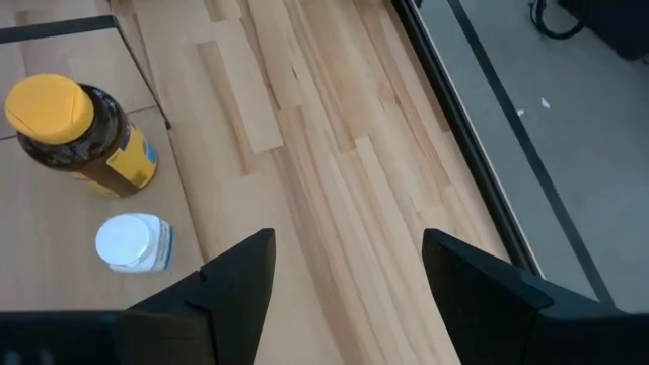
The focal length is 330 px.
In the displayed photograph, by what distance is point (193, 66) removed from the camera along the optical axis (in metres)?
0.448

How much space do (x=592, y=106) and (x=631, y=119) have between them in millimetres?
240

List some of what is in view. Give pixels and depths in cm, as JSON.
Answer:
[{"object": "amber jar", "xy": [75, 132], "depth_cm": 23.2}]

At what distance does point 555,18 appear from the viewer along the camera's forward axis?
1860mm

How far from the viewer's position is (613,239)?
1582 millimetres

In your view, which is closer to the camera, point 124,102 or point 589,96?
point 124,102

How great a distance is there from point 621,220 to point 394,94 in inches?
70.34

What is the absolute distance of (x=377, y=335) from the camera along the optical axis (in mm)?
403

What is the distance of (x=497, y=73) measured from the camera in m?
1.701

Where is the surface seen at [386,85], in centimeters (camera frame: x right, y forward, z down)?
(9.8, 50.3, -15.0)

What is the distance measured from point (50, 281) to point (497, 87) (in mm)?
1878

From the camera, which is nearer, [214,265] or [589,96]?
[214,265]

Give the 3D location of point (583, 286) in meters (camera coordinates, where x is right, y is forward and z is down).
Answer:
(1.188, 1.491, 0.465)

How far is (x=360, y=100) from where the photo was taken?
48.7 centimetres

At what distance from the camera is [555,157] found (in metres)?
1.633

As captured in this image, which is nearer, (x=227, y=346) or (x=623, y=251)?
(x=227, y=346)

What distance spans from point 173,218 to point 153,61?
0.749 ft

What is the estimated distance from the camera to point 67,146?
0.785 ft
